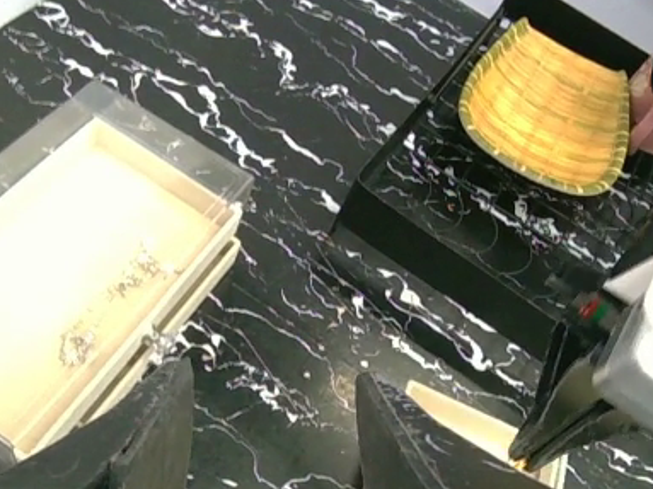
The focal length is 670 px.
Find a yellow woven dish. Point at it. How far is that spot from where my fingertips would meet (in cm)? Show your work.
Where the fingertips would meet: at (276, 383), depth ≈ 14.9 cm
Yellow woven dish: at (548, 86), depth ≈ 69.3 cm
Forward = object depth − fingertip depth = 69.3 − 14.9 = 54.4 cm
Right of the fingertips ≈ 27.7 cm
Down from the fingertips ≈ -24.1 cm
Total distance = √(forward² + right² + down²) = √(54.4² + 27.7² + (-24.1)²) = 65.6 cm
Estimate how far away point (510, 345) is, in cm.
56.7
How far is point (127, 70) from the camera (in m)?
0.62
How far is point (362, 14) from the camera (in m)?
0.74
